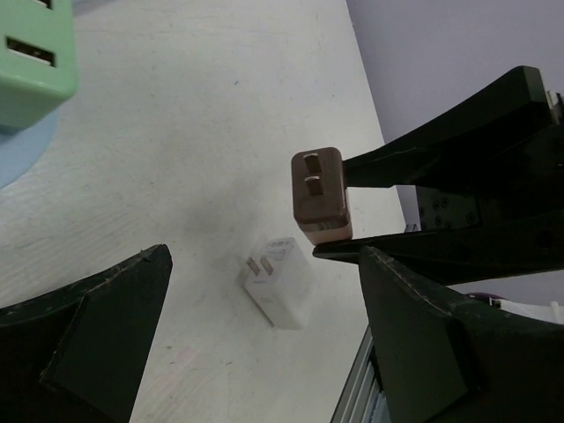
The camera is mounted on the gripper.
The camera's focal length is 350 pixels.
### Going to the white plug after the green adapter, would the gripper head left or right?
Right

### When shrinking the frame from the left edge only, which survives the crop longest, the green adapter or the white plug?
The white plug

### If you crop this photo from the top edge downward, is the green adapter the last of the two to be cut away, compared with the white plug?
No

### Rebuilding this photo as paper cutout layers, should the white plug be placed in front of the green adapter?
No

